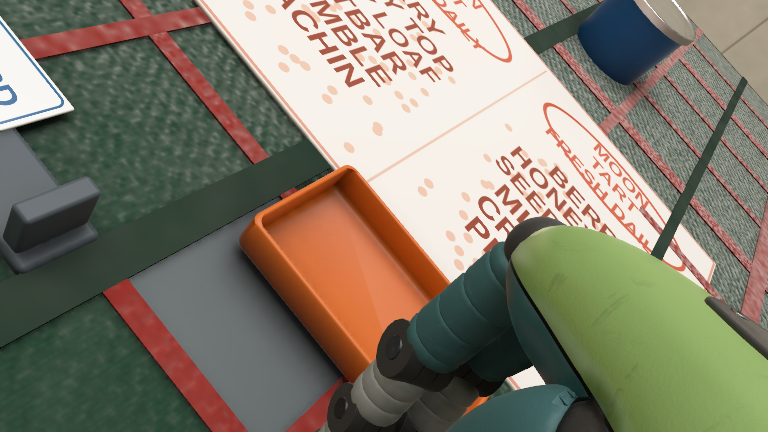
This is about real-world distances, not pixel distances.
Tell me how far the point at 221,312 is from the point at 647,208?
0.443 meters

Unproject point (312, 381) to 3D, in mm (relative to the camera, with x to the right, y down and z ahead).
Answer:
(-33, 77, 296)

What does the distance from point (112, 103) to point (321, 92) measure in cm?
13.3

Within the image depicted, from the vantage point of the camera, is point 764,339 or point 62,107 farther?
point 62,107

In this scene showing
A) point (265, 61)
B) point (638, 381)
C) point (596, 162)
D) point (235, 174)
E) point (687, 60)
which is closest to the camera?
point (638, 381)

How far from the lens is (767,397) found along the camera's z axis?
0.080m

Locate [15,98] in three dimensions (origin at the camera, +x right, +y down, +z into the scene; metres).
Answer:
(-0.161, -0.051, 0.279)

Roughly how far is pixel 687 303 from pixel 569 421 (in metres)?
0.028

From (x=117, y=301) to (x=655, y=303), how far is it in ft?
0.732

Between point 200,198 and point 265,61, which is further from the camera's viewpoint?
point 265,61

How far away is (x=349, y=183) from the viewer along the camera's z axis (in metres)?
0.354

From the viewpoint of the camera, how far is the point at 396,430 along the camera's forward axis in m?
0.183

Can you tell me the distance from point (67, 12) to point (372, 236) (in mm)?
198

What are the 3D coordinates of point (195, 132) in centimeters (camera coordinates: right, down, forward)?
(-9.9, -4.4, 33.5)

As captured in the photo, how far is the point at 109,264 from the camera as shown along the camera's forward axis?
26.8 centimetres

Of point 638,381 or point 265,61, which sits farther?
point 265,61

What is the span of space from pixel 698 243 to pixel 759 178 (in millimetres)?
295

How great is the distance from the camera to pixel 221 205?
1.040ft

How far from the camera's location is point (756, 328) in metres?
0.101

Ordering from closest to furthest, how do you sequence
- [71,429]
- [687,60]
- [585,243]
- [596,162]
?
1. [585,243]
2. [71,429]
3. [596,162]
4. [687,60]

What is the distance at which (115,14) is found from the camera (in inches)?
13.66

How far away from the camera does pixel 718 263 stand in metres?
0.622

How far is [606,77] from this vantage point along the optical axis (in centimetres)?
71.4
